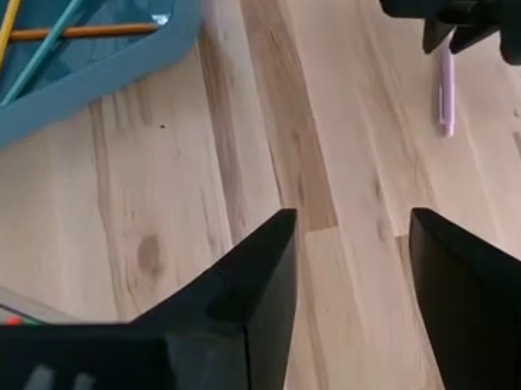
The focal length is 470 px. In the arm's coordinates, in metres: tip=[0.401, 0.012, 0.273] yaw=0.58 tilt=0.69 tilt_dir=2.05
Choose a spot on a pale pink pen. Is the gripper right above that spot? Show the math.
Pale pink pen: pixel (448, 91)
Where the gripper would land: (299, 282)
Gap right in the picture: about 0.137 m
Gap up in the picture: about 0.172 m
Picture right, in the arm's axes = (cos(yaw), sin(yaw)) = (cos(0.58), sin(0.58)) = (0.836, 0.548)
Picture up, in the arm's axes = (-sin(yaw), cos(yaw)) = (-0.548, 0.836)
Move = gap right * picture right + gap up * picture up = 0.137 * (0.836, 0.548) + 0.172 * (-0.548, 0.836) = (0.020, 0.219) m
Goal = tip + move = (0.401, 0.012) + (0.020, 0.219) = (0.421, 0.231) m
Distance to move = sqrt(0.020^2 + 0.219^2) = 0.220 m
Lined up (within 0.02 m)? 0.220 >= 0.02, so no
